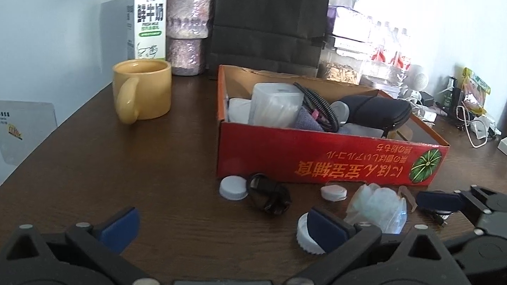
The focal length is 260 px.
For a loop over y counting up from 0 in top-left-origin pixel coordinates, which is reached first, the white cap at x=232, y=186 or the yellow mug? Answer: The yellow mug.
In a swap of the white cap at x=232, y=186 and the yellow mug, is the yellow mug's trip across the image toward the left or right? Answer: Right.
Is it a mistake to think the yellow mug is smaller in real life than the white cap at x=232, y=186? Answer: Yes.
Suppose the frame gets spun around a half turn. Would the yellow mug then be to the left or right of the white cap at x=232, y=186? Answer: Right.
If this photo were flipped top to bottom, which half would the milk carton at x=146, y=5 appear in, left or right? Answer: Left.
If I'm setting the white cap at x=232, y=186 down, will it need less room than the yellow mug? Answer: Yes.
